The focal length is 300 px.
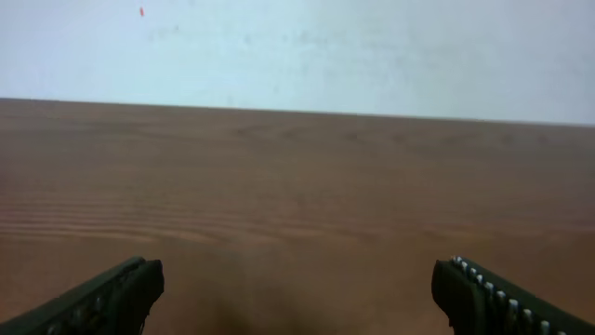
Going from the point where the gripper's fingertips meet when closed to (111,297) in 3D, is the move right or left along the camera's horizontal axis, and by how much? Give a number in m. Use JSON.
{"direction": "left", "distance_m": 0.043}

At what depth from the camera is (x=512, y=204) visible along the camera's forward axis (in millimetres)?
432

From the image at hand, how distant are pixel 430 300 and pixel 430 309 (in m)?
0.01

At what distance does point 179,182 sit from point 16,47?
41.4 cm

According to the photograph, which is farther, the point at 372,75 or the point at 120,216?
the point at 372,75

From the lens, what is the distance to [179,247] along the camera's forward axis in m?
0.31

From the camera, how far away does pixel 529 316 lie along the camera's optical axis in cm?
6.1

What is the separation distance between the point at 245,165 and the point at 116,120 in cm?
26.4

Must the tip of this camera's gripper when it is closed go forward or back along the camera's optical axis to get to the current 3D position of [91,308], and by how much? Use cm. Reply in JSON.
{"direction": "back", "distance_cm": 3.1}

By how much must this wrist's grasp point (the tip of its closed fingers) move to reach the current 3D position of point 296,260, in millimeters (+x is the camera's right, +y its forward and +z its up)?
(-3, 220, -62)

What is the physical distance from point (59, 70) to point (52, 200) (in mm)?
320

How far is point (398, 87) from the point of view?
617 mm

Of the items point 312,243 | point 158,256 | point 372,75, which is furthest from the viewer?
point 372,75

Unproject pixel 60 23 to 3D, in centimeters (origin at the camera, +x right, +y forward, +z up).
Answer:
(-40.1, 50.1, 24.2)

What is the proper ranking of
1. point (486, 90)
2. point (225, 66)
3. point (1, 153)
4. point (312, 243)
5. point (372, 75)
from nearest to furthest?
point (312, 243) → point (1, 153) → point (225, 66) → point (372, 75) → point (486, 90)

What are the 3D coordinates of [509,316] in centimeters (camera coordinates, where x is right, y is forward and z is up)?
(4.4, 6.3, -3.2)

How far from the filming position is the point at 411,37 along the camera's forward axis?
567 millimetres

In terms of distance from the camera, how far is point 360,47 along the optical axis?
0.57m

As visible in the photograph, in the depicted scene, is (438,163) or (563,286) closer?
(563,286)

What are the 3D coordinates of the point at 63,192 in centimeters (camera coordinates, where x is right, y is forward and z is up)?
(-28.9, 36.5, -3.0)

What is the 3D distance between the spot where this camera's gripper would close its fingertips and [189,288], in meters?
0.22

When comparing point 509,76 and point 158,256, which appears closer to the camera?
point 158,256

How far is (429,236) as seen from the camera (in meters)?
0.36

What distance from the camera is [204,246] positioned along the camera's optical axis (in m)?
0.32

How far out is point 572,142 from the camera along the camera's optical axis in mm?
631

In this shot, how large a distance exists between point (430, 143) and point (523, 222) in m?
0.21

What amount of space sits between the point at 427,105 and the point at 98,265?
63.1cm
